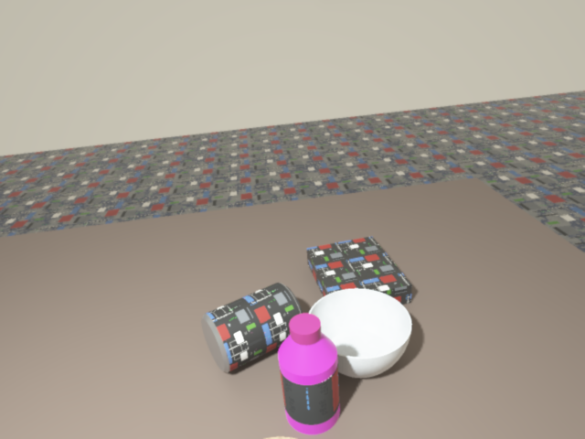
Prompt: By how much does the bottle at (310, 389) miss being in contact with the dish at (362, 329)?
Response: Approximately 9 millimeters

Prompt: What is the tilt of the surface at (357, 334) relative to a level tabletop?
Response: Approximately 2 deg

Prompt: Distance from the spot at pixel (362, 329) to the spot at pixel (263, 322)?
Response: Approximately 140 millimeters

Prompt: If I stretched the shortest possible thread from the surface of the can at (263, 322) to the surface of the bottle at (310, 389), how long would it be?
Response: Approximately 53 millimeters

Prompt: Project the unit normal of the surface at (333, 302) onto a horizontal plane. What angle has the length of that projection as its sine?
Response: Approximately 80 deg

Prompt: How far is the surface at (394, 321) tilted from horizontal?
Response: Approximately 68 deg

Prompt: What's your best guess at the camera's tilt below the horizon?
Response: Approximately 27 deg

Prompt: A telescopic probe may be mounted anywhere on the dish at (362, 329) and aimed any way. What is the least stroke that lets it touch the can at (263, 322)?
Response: Approximately 8 millimeters

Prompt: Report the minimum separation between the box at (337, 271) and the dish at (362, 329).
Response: Approximately 10 millimeters

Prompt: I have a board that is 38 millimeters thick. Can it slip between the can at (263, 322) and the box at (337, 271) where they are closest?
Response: Yep

